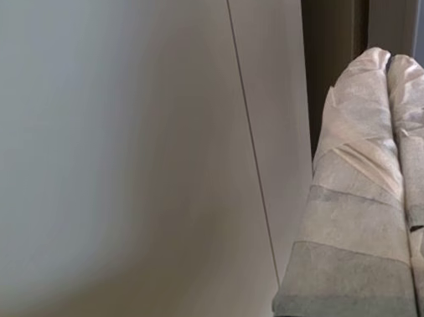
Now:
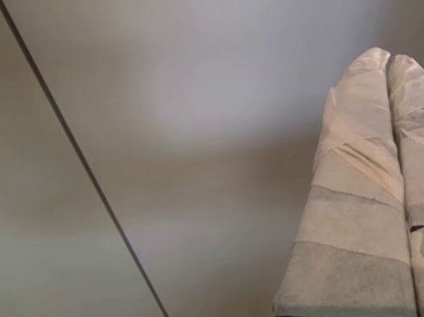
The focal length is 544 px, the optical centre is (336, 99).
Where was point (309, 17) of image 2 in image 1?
[95, 158]
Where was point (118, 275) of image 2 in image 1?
out of view
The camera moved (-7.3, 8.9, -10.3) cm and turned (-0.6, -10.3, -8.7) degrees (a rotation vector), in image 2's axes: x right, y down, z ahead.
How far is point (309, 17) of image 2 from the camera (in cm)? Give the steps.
In image 1: (95, 158)
Lens distortion: small
With the camera's turn undone = (95, 158) rotated by (0.6, 10.3, 8.7) degrees = (199, 121)
Parallax in x = 199 - 309 = -110 px
Pixels from centre = 199 - 336 = -137 px
Depth = (focal length · move right - pixels from centre · move ahead) / parallax = (544 · (-7.3) - (-137) · (-10.3)) / (-110) = (-3971.2 - 1411.1) / (-110) = -5382.3 / (-110) = 48.9 cm
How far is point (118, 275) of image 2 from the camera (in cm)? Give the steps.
In image 1: out of view, so can't triangulate
Depth ≈ 70.5 cm
